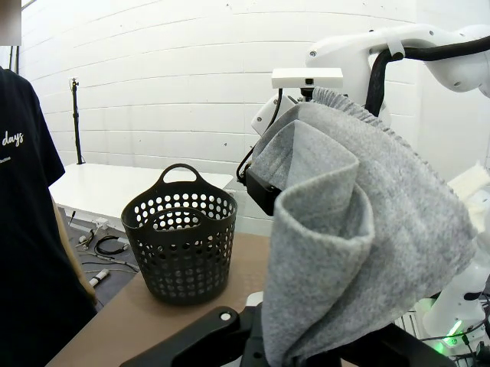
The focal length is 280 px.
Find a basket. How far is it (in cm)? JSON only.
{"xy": [169, 238], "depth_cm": 44.1}
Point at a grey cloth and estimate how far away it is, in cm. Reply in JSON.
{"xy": [346, 290], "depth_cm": 7.5}
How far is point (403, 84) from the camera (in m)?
1.511
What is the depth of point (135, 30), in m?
1.769
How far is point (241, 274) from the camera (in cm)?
65.1
